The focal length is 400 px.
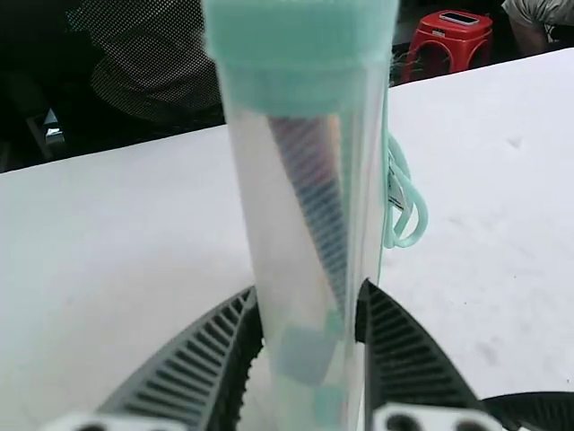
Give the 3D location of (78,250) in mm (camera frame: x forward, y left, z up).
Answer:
(311, 160, -25)

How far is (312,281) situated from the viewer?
0.105 metres

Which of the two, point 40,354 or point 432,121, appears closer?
point 40,354

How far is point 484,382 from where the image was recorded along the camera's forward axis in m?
0.209

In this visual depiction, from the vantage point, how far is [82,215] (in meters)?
0.343

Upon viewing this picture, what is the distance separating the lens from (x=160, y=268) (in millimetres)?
289

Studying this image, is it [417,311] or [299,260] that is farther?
[417,311]

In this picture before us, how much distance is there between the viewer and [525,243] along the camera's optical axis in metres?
0.273

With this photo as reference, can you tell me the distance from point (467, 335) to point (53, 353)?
0.245 m

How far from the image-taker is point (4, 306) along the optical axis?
279mm

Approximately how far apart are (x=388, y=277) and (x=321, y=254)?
174 millimetres

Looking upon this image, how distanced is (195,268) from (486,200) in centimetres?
22.1

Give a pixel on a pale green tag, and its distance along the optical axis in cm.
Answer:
(305,355), 12.0 cm

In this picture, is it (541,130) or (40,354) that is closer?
(40,354)

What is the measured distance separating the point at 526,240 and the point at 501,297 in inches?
2.20

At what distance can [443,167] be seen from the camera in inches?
13.35

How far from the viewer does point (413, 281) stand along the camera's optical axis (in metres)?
0.259

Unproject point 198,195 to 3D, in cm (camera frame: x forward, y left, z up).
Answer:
(34.5, 7.6, 2.0)
